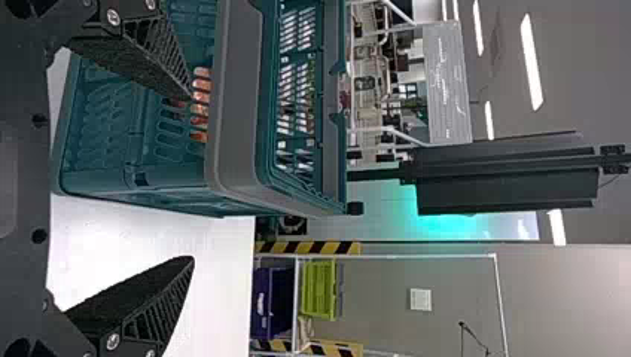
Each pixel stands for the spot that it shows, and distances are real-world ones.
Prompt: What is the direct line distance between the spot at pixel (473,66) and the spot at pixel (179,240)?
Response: 5.54 meters.

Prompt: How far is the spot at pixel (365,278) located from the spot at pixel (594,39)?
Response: 3.13 meters.

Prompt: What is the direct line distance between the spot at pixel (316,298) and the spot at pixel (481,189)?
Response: 1.07 meters.

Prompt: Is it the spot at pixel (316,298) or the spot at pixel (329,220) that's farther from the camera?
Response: The spot at pixel (329,220).

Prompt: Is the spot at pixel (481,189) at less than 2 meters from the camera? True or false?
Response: True.

